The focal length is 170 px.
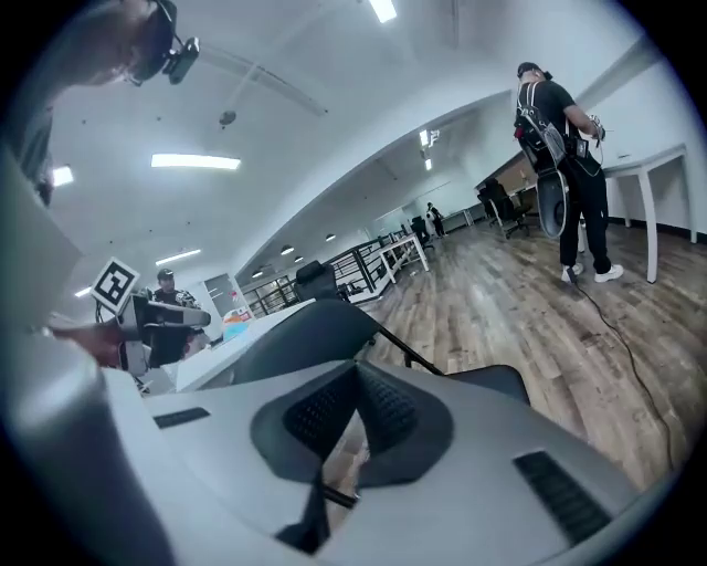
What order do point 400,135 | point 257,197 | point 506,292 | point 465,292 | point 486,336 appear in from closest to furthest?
1. point 486,336
2. point 506,292
3. point 465,292
4. point 400,135
5. point 257,197

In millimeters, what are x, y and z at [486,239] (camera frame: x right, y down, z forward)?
(2909, -873, 3088)

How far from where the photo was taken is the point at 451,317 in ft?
4.519

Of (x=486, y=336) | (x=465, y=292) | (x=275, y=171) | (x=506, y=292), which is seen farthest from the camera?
(x=275, y=171)

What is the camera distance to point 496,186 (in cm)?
235.7

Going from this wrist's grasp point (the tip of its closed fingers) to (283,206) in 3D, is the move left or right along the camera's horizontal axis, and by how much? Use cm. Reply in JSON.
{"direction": "left", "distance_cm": 154.1}

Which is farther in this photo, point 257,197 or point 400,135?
point 257,197

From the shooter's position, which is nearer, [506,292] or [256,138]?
[506,292]

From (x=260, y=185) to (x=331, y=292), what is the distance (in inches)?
136.07

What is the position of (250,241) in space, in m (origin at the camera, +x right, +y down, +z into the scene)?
(-2.907, -1.038, 4.160)

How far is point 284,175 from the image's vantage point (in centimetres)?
301.9

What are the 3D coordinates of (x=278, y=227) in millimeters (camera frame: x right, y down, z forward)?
(-1714, -1169, 3508)

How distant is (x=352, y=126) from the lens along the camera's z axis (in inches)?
86.86

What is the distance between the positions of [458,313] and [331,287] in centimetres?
128.6

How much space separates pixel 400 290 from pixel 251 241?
4064 mm

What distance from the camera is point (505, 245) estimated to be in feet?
7.216

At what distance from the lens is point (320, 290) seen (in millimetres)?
1808

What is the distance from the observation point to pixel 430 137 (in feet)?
10.812

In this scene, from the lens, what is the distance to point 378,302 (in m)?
2.772

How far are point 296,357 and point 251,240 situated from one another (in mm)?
4815

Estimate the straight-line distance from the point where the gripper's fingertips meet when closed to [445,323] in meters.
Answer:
1.521

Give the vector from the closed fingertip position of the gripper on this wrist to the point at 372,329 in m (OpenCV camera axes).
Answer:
(0.063, 0.105, 0.397)

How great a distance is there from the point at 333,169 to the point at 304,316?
2991 mm

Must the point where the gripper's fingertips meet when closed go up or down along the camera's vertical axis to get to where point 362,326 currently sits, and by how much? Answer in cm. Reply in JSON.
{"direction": "down", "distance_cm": 9.1}

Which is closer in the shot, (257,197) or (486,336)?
(486,336)

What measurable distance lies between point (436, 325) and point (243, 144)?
4.022 metres

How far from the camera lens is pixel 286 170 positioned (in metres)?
2.965
